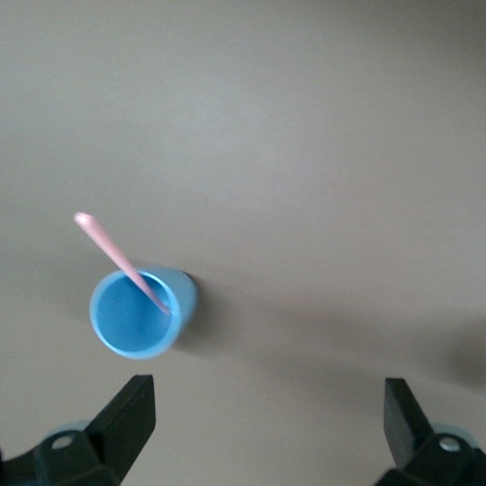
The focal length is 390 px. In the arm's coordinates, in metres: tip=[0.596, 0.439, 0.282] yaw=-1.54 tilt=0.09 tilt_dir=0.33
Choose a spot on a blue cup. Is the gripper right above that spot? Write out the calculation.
Blue cup: pixel (129, 323)
Where the gripper would land: (294, 288)
Offset right in the picture ≈ -0.168 m
Offset up in the picture ≈ -0.026 m
Picture right, in the arm's axes = (cos(yaw), sin(yaw)) = (cos(-1.54), sin(-1.54)) = (0.031, -1.000)
Picture up, in the arm's axes = (-sin(yaw), cos(yaw)) = (1.000, 0.031)
Move = offset right * picture right + offset up * picture up = -0.168 * (0.031, -1.000) + (-0.026) * (1.000, 0.031) = (-0.031, 0.167) m
New position = tip + move = (0.596, 0.439) + (-0.031, 0.167) = (0.565, 0.606) m
Distance to move = sqrt((-0.031)^2 + 0.167^2) = 0.170 m
Lined up (within 0.02 m)? 0.170 >= 0.02, so no
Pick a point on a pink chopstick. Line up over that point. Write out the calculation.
Pink chopstick: pixel (133, 275)
Where the gripper would land: (294, 288)
Offset right in the picture ≈ -0.125 m
Offset up in the picture ≈ 0.032 m
Picture right, in the arm's axes = (cos(yaw), sin(yaw)) = (cos(-1.54), sin(-1.54)) = (0.031, -1.000)
Picture up, in the arm's axes = (-sin(yaw), cos(yaw)) = (1.000, 0.031)
Move = offset right * picture right + offset up * picture up = -0.125 * (0.031, -1.000) + 0.032 * (1.000, 0.031) = (0.028, 0.126) m
New position = tip + move = (0.596, 0.439) + (0.028, 0.126) = (0.624, 0.565) m
Distance to move = sqrt(0.028^2 + 0.126^2) = 0.129 m
Lined up to begin with (within 0.02 m)? 0.129 >= 0.02, so no
